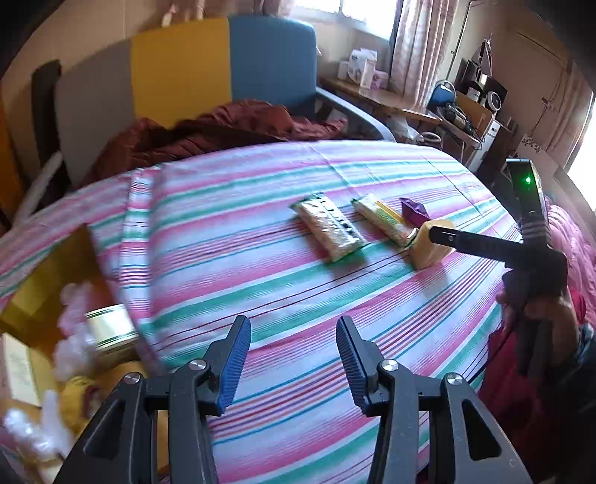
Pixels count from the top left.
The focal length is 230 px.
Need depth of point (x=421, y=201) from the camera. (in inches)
about 14.7 in

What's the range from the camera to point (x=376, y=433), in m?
about 0.153 m

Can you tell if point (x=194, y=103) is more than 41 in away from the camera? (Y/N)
N

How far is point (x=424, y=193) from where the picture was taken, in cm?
about 39.5 cm

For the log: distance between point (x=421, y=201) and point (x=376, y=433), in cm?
about 38.3 cm

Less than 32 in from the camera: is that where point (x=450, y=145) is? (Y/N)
N

